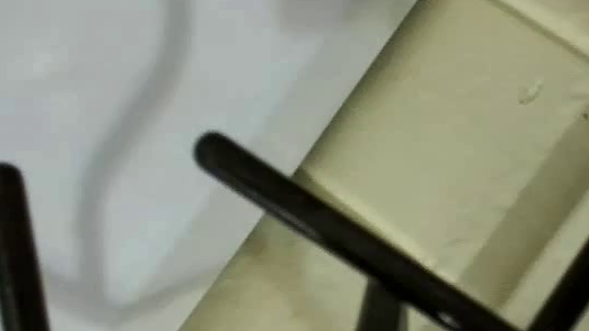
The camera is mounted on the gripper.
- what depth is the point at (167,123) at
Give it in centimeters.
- 23.3 cm.
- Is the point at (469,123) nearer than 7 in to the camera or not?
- Nope.
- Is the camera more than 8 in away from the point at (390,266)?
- Nope.
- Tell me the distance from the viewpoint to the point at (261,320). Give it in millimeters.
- 266 mm.
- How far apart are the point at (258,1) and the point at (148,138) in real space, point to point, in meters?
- 0.048 m.
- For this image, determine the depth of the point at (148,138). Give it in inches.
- 9.2 in.
